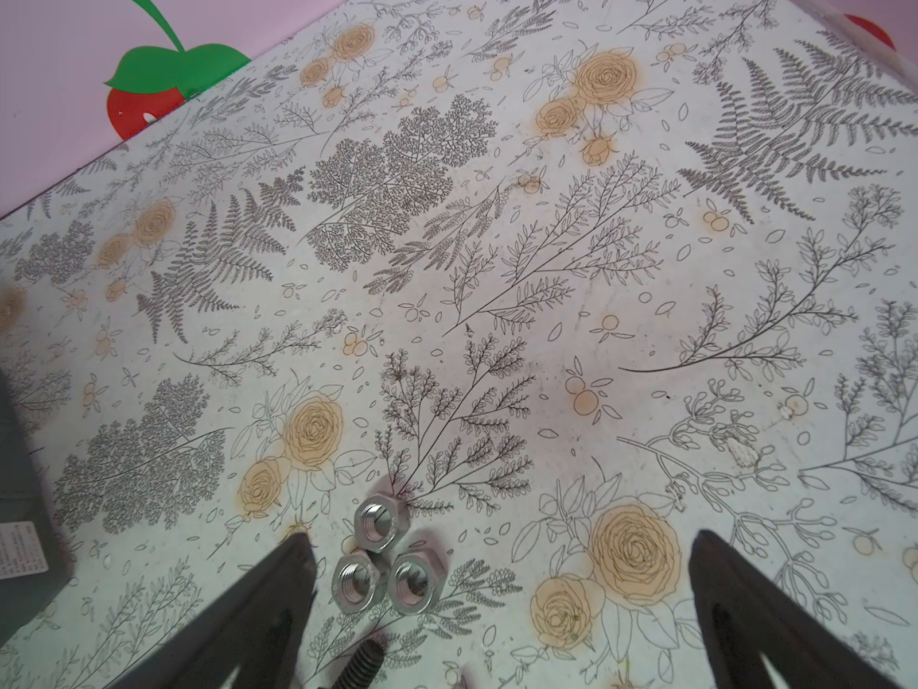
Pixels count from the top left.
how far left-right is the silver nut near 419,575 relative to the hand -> left: 4.1 centimeters
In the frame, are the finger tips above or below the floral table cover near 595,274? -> below
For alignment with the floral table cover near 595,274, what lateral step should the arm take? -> right: 5.1 centimeters
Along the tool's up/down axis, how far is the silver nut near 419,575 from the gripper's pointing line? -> down: 9.3 centimeters
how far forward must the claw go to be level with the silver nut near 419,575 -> 5.7 centimeters
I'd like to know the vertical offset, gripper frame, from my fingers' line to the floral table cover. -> up: 2.0 centimeters
